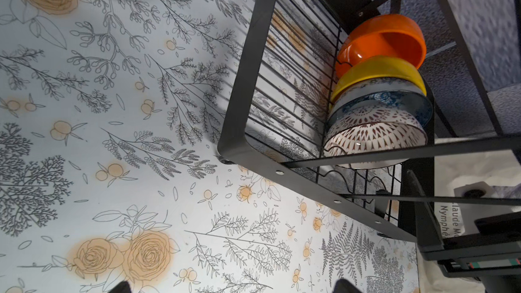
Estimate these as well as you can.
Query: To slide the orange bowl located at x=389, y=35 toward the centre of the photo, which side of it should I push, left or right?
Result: right
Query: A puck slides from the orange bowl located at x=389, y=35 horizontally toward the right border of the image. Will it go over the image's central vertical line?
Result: no
